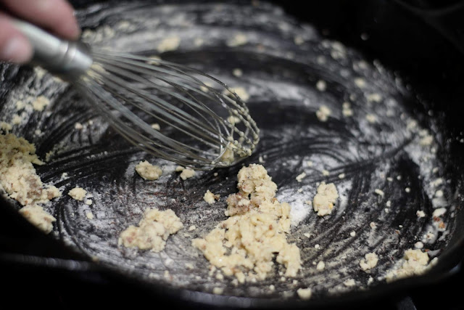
Measured across, the whisk metal handle @ [56, 52] comes to two centimetres.
The true width of the crumbly dough lump @ [251, 231] is six centimetres.
The width of the whisk @ [154, 101] is five centimetres.
Comparing how far the whisk @ [154, 101] and the whisk metal handle @ [56, 52] are from the camera, the farther is the whisk.
